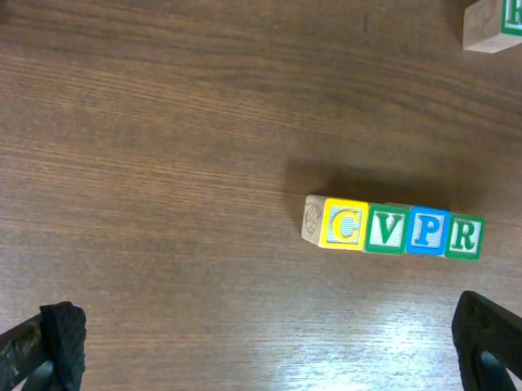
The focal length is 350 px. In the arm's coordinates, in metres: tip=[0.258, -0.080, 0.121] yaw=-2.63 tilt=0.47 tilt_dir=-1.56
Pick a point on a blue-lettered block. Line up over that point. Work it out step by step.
Blue-lettered block: at (427, 232)
Spot straight below the gripper: (206, 240)
Offset right in the picture ≈ 0.140 m
Offset up in the picture ≈ 0.005 m
Picture right, in the arm's axes = (cos(yaw), sin(yaw)) = (cos(-2.63), sin(-2.63)) = (-0.872, -0.490)
Picture up, in the arm's axes = (-sin(yaw), cos(yaw)) = (0.490, -0.872)
Move = offset right × picture right + offset up × picture up = 0.140 × (-0.872, -0.490) + 0.005 × (0.490, -0.872) = (-0.120, -0.073) m
New position = tip + move = (0.258, -0.080) + (-0.120, -0.073) = (0.138, -0.153) m
Length of the move = √((-0.120)² + (-0.073)²) = 0.140 m
Lined up before the move (within 0.02 m)? 0.140 ≥ 0.02, so no
